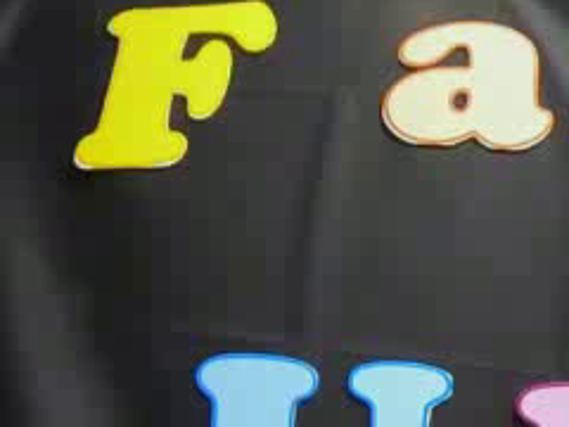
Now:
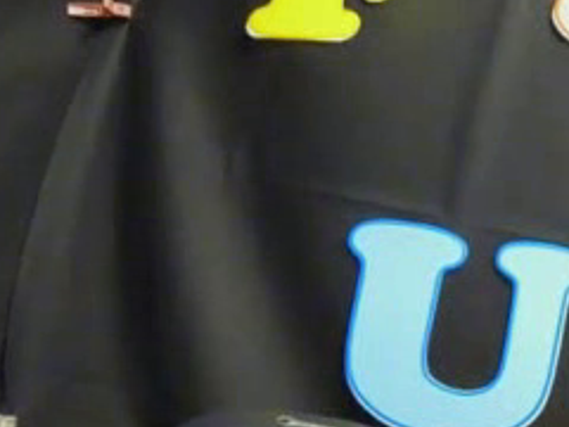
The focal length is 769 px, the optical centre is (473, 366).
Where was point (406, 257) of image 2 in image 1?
[257, 390]
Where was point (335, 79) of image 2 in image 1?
[169, 207]
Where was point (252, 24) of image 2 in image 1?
[80, 155]
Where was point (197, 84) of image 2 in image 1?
[34, 221]
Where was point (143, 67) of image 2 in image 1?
out of view
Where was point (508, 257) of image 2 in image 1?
[361, 380]
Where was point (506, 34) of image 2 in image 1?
[336, 139]
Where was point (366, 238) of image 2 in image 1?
[214, 374]
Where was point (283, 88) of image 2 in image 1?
[118, 221]
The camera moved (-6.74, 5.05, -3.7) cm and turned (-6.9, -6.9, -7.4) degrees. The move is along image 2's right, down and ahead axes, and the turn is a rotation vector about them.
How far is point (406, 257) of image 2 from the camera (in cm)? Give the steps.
In image 1: (257, 390)
Lens distortion: too large to triangulate
Depth ~ 104.6 cm
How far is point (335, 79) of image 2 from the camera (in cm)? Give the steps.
In image 1: (169, 207)
Lens distortion: too large to triangulate
Depth ~ 107.6 cm
